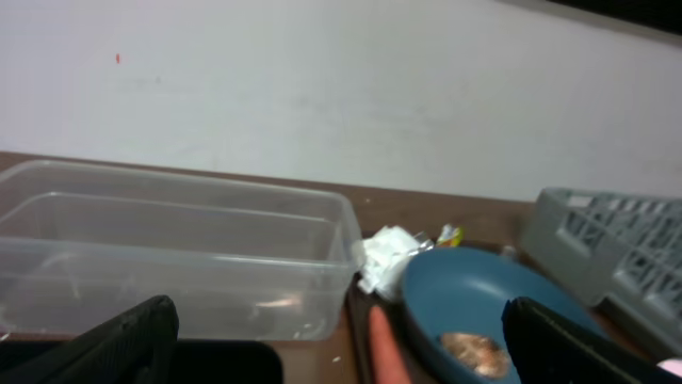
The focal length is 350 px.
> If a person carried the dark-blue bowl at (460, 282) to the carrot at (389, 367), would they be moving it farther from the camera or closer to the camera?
closer
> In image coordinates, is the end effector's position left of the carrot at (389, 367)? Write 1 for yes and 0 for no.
1
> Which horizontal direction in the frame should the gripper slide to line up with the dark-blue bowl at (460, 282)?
right
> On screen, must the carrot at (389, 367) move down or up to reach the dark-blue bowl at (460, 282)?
up
